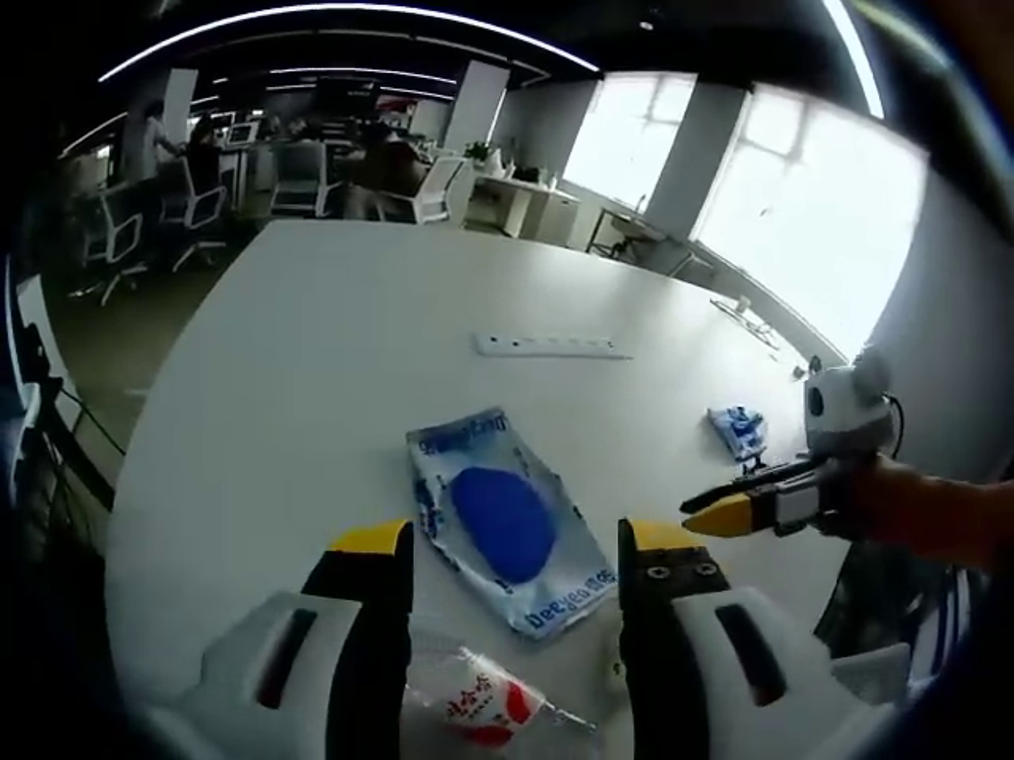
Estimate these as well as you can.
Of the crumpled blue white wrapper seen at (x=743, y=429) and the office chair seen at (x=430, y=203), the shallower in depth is the crumpled blue white wrapper.
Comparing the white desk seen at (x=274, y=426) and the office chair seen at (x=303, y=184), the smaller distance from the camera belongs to the white desk.
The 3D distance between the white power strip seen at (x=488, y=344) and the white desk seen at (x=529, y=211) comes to 3.407 meters.
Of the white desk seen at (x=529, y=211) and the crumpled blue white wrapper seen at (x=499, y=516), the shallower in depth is the crumpled blue white wrapper.
